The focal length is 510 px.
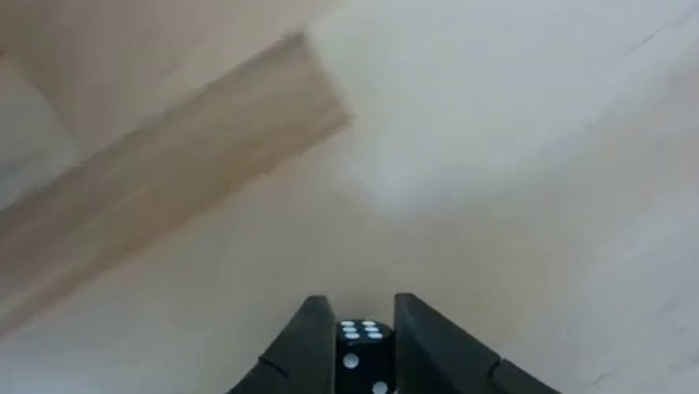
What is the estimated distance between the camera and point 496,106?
12.0 centimetres

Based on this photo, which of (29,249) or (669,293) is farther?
(669,293)

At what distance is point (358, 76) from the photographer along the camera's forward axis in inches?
4.44

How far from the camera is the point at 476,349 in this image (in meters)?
0.078

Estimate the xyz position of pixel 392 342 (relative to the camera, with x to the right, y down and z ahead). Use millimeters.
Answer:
(9, 29, 102)

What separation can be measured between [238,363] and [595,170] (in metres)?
0.096

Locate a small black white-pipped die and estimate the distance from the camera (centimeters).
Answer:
[361,363], 10.2 centimeters

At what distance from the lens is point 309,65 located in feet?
0.363

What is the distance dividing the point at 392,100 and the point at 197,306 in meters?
0.063

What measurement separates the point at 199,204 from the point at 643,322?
114 millimetres

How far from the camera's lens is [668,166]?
5.11 inches

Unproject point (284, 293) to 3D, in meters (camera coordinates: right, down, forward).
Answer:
(-0.015, 0.022, 0.113)

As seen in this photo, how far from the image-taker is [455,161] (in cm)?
11.9

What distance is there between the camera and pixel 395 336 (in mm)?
101

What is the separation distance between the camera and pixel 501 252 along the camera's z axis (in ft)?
0.403

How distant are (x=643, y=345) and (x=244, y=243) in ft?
0.344

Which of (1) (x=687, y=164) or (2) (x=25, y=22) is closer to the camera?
(2) (x=25, y=22)
